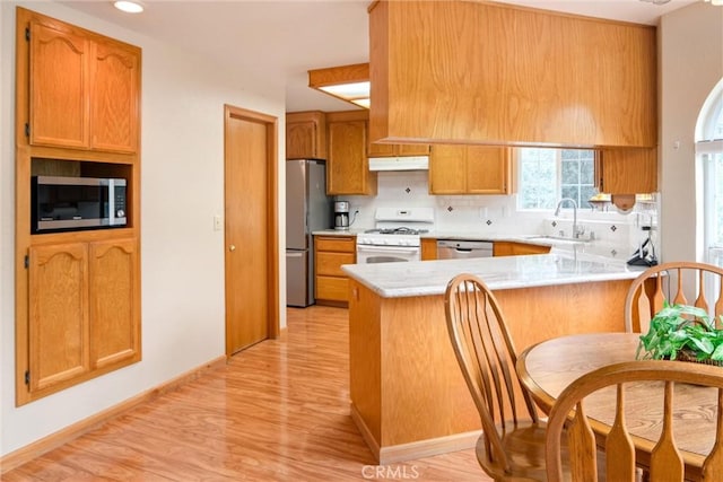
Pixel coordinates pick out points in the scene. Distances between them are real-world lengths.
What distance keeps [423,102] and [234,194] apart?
210 centimetres

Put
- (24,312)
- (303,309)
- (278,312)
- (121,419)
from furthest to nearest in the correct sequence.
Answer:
(303,309)
(278,312)
(121,419)
(24,312)

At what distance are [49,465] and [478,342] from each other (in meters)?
2.18

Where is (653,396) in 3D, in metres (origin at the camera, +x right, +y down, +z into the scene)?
(0.76, 0.41, 1.26)

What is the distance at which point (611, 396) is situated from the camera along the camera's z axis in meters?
1.26

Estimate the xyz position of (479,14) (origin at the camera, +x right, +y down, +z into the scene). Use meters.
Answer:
(0.64, -1.23, 2.62)

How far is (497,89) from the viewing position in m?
2.69

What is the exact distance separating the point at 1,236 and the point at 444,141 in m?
2.25

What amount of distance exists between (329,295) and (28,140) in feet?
12.8

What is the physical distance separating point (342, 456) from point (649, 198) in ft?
8.22

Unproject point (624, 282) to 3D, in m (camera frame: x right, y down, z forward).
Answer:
(1.54, 0.25, 2.83)

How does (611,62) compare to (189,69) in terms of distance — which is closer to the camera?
(611,62)

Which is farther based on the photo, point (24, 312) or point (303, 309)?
point (303, 309)

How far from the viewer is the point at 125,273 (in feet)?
9.65

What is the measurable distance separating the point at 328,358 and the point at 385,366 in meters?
1.72

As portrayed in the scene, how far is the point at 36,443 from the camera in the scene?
244cm

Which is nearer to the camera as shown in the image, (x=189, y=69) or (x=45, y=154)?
(x=45, y=154)

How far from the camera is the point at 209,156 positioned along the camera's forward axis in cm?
368

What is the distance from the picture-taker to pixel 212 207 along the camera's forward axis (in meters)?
3.73

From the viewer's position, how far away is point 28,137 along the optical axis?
93.0 inches

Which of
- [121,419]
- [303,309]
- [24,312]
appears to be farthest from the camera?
[303,309]

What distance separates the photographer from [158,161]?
318cm

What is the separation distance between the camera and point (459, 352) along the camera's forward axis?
1.48 metres
